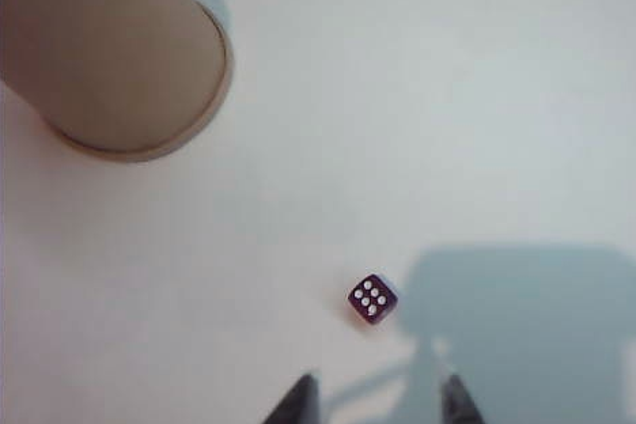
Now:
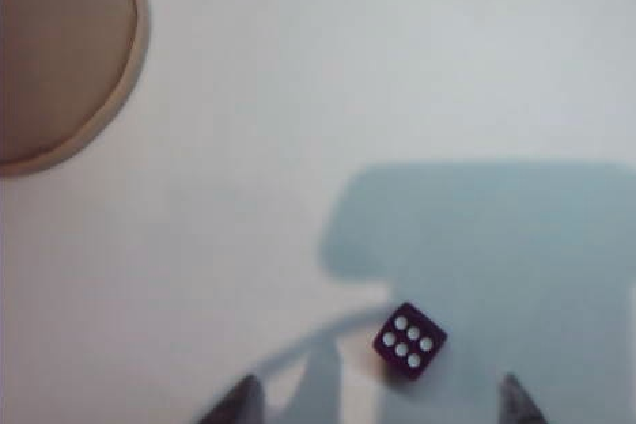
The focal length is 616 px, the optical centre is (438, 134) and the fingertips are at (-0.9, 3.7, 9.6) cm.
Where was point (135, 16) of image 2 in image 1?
[224, 65]
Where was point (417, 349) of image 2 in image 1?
[375, 303]
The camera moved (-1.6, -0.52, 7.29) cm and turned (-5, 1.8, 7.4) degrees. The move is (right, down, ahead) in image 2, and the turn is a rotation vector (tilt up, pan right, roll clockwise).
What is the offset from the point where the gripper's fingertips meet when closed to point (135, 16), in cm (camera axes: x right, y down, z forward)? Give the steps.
Same point in image 1: (224, 65)
Lens distortion: small
Without the rotation = (224, 65) rotated by (5, -1.8, -7.4) degrees = (189, 39)
Parallax in x = 189 − 135 = 54 px
Pixels from centre = 189 − 438 = -249 px
Depth = (focal length × move right − pixels from centre × move ahead) / parallax = (616 × (-1.6) − (-249) × 7.29) / 54 = (-985.6 − (-1815.21)) / 54 = 829.61 / 54 = 15.4 cm
Right of the camera = (x − centre x) × depth / focal length = (135 − 438) × 15.4 / 616 = -7.6 cm
Down from the camera = (y − centre y) × depth / focal length = (16 − 134) × 15.4 / 616 = -3.0 cm
Offset = (right, down, depth) − fingertips = (-7.6, -3.0, 15.4) − (-0.9, 3.7, 9.6) = (-6.7, -6.7, 5.8) cm
If I closed now, would that point be between the fingertips? no
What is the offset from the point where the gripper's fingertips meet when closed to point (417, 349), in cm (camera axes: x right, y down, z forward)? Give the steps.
Same point in image 1: (375, 303)
Lens distortion: small
Without the rotation = (375, 303) rotated by (5, -1.8, -7.4) degrees = (375, 255)
Parallax in y = 255 − 349 = -94 px
Pixels from centre = 255 − 134 = 121 px
Depth = (focal length × move down − pixels from centre × move ahead) / parallax = (616 × (-0.52) − 121 × 7.29) / (-94) = (-320.32 − 882.09) / (-94) = -1202.41 / (-94) = 12.8 cm
Right of the camera = (x − centre x) × depth / focal length = (417 − 438) × 12.8 / 616 = -0.4 cm
Down from the camera = (y − centre y) × depth / focal length = (349 − 134) × 12.8 / 616 = 4.5 cm
Offset = (right, down, depth) − fingertips = (-0.4, 4.5, 12.8) − (-0.9, 3.7, 9.6) = (0.5, 0.8, 3.2) cm
If I closed now, would that point be between the fingertips? no
